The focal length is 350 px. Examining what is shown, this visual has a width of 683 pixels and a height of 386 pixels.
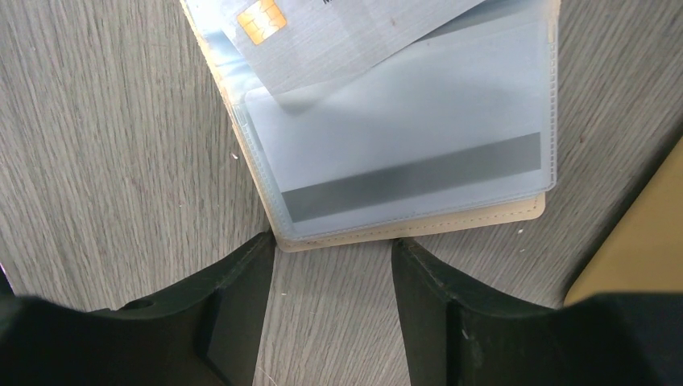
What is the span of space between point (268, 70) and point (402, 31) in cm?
3.9

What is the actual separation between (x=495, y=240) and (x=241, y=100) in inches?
4.58

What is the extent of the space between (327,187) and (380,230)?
2.8cm

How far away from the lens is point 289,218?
127mm

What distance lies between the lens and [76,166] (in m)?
0.13

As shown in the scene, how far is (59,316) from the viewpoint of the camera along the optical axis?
3.9 cm

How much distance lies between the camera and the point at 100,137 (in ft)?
0.41

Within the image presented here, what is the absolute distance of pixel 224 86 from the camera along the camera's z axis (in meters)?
0.10

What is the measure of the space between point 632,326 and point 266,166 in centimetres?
10.1

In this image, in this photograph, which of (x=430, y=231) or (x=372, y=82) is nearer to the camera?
(x=372, y=82)

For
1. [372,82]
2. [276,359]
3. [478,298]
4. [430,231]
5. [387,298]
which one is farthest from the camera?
[276,359]

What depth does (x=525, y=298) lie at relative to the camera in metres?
0.17

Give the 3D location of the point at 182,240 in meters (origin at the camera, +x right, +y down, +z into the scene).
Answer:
(-0.068, 0.019, 0.151)

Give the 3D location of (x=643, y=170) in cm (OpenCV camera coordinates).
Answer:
(11.3, -1.0, 12.7)

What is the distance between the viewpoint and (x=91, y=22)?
10.3 cm

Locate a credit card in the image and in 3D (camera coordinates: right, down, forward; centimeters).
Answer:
[346,36], at (0.3, -4.4, 9.4)

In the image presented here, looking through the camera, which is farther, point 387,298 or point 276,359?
point 276,359

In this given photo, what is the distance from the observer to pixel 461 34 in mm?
93
